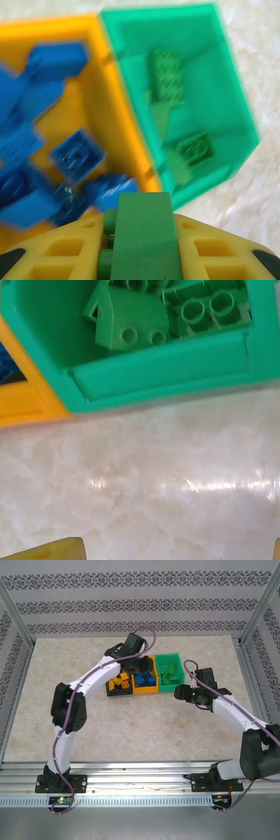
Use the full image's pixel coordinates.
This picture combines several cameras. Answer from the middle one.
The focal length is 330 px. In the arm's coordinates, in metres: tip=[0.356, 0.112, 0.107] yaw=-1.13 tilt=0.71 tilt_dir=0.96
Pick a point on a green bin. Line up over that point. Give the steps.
Green bin: at (161, 370)
Spot straight below the gripper: (247, 517)
Offset right in the image ~ -0.031 m
Offset up in the image ~ 0.074 m
Image right, in the arm's axes = (cos(yaw), sin(yaw)) = (cos(-1.13), sin(-1.13)) = (0.427, -0.904)
Image up, in the arm's axes = (-sin(yaw), cos(yaw)) = (0.904, 0.427)
Move = offset right * image right + offset up * image up = -0.031 * (0.427, -0.904) + 0.074 * (0.904, 0.427) = (0.054, 0.060) m
Goal = tip + move = (0.356, 0.112) + (0.054, 0.060) = (0.410, 0.172) m
Distance to move = sqrt(0.054**2 + 0.060**2) = 0.081 m
Lined up before the move (within 0.02 m)? 0.081 >= 0.02, so no
